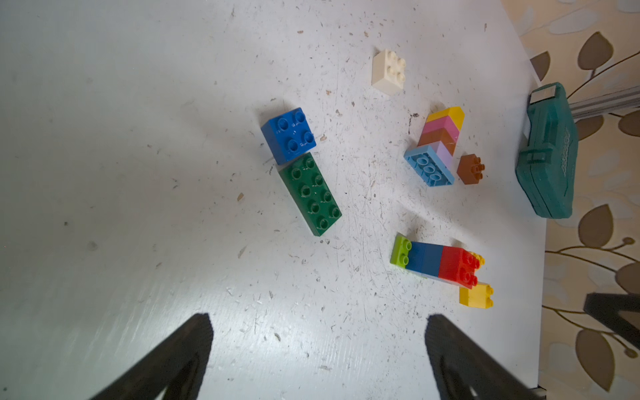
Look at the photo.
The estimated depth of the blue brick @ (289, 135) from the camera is seventeen centimetres.
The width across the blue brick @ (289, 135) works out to four centimetres.
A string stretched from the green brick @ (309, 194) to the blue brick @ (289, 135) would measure five centimetres.
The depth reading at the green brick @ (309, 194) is nineteen centimetres.
